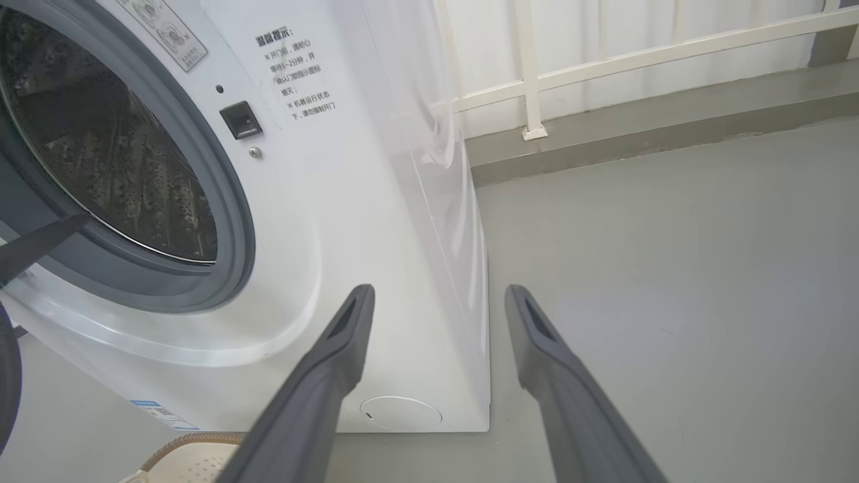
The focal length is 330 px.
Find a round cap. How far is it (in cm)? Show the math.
Pixel: (400, 413)
Edges: (361, 409), (441, 418)
Apparent size = √((441 - 361)² + (418 - 409)²) = 81 px
Physical size ≈ 10.4 cm
Distance = focal length · physical size / apparent size = 330 · 10.4 / 81 = 42.4 cm
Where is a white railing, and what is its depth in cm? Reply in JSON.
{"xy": [530, 81], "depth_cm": 87.8}
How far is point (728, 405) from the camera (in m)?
0.39
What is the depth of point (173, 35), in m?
0.19
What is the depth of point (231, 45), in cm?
17.2
